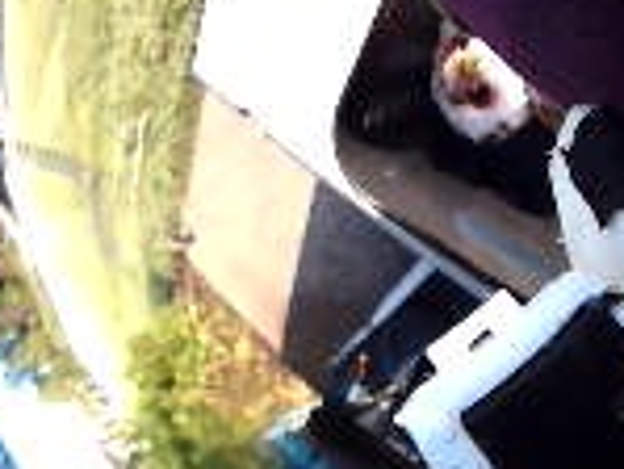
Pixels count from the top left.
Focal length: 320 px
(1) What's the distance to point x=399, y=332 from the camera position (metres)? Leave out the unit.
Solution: 0.712
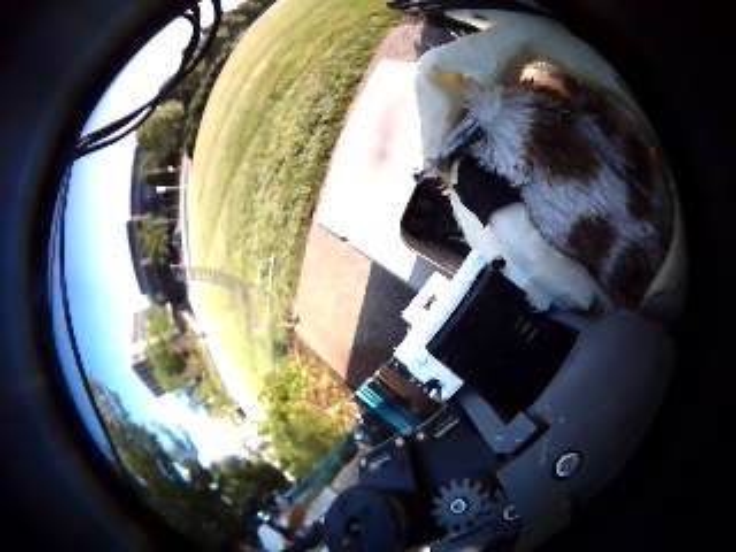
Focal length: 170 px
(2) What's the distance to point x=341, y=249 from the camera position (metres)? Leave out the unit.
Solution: 1.259
